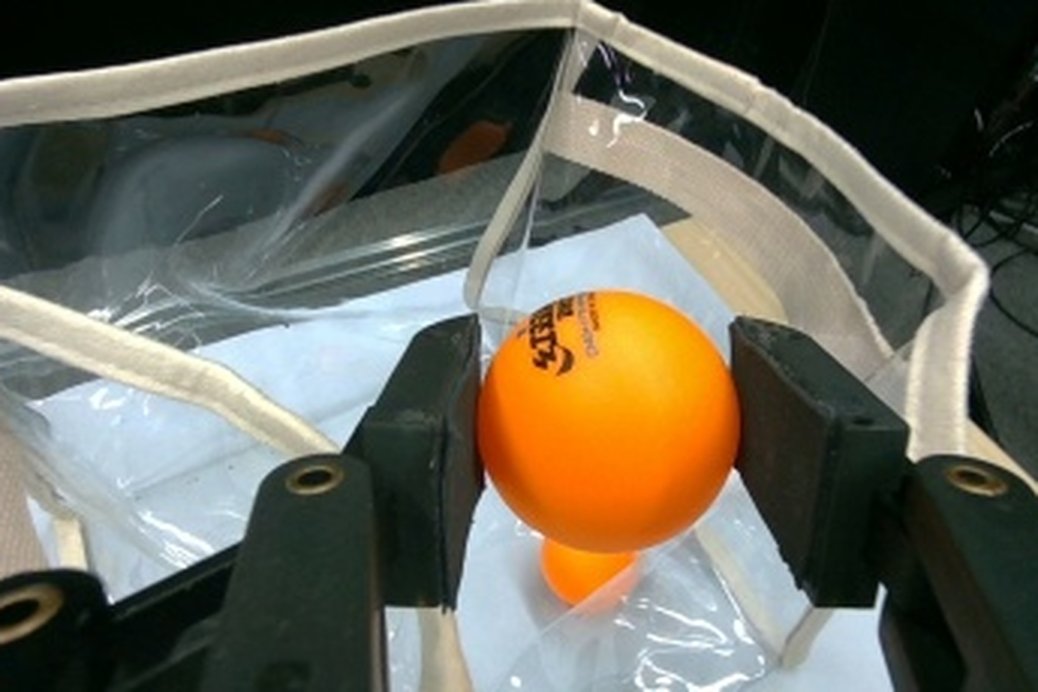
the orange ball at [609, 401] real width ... 0.036 m.
